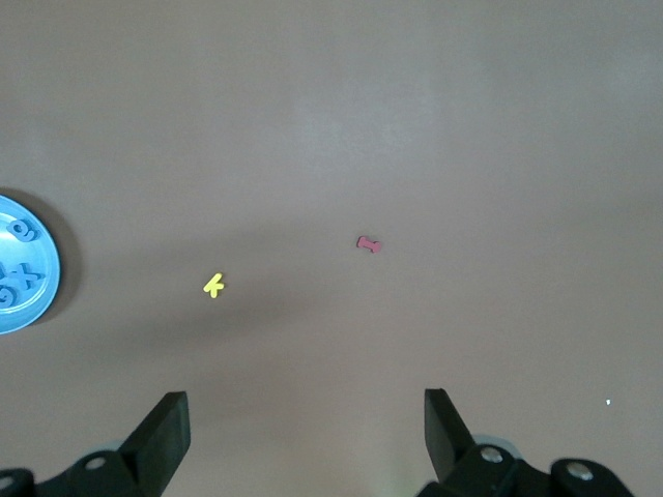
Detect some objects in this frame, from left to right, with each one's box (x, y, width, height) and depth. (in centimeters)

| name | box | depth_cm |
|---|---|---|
| blue plate | [0, 196, 60, 138] | 55.0 |
| blue letter | [0, 287, 16, 23] | 55.4 |
| blue letter | [7, 220, 30, 22] | 54.1 |
| blue letter | [10, 263, 29, 27] | 55.0 |
| pink plastic piece | [356, 236, 25, 18] | 59.0 |

